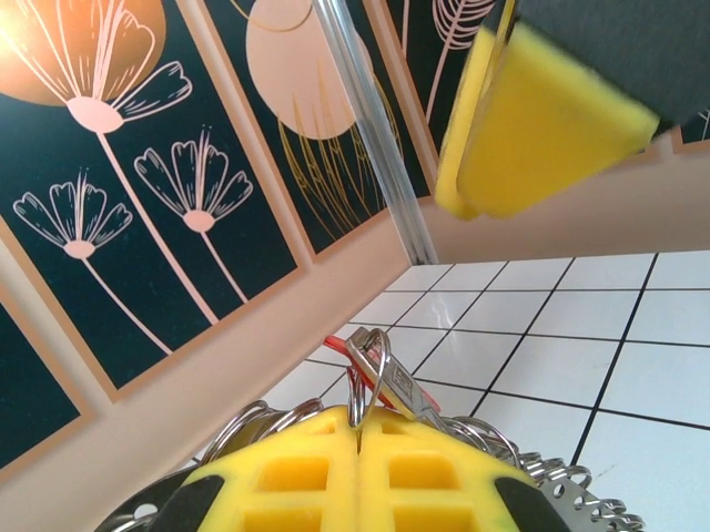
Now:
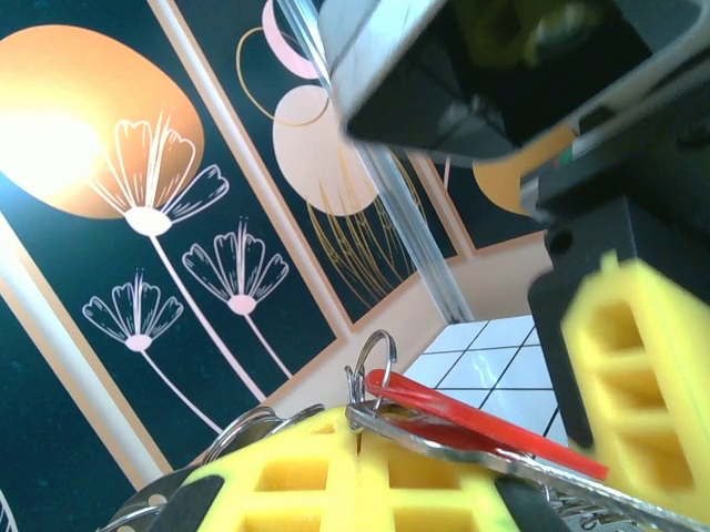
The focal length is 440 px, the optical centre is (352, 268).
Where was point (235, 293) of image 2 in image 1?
[192, 207]
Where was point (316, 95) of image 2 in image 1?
[299, 1]
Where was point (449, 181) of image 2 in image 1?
[432, 115]
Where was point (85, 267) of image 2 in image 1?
[18, 158]
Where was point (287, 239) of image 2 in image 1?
[254, 157]
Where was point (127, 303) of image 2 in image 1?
[67, 204]
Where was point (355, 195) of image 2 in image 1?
[331, 119]
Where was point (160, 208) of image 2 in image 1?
[110, 102]
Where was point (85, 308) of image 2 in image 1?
[17, 204]
